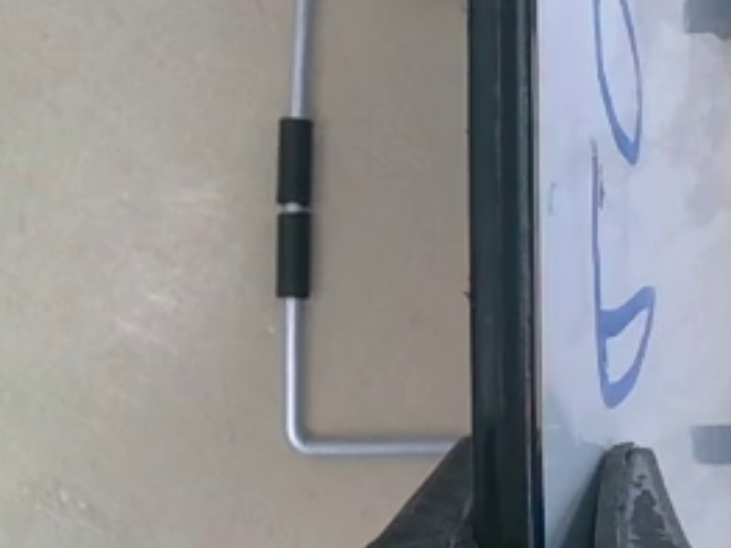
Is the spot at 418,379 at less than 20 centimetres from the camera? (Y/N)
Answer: N
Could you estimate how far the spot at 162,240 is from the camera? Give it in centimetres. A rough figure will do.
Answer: It's about 37 centimetres away.
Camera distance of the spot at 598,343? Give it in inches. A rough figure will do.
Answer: The camera is 5 inches from the spot at 598,343.
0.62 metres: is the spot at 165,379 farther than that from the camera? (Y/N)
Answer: N
